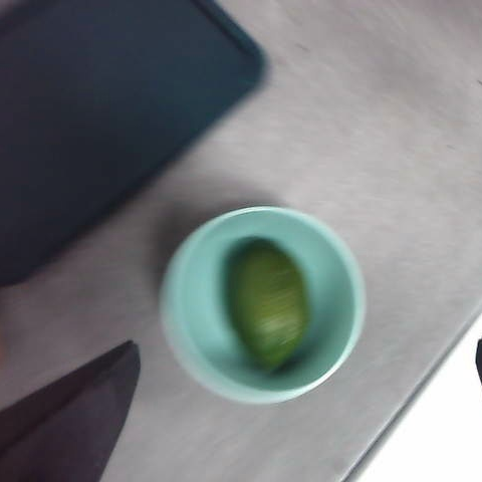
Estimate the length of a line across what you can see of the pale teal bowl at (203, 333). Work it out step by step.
Actual size ≈ 12.2 cm
Opposite edges: (262, 207), (262, 402)
Size in the image = 402 - 207 = 195 px
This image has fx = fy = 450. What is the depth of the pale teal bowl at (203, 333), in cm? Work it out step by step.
Depth = focal length × actual size / size in the image = 450 × 12.2 / 195 = 28.2 cm
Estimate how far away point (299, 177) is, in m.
0.365
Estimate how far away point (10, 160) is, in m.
0.319
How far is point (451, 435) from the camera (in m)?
0.344
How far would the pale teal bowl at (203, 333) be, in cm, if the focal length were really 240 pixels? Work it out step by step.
Depth = focal length × actual size / size in the image = 240 × 12.2 / 195 = 15.0 cm
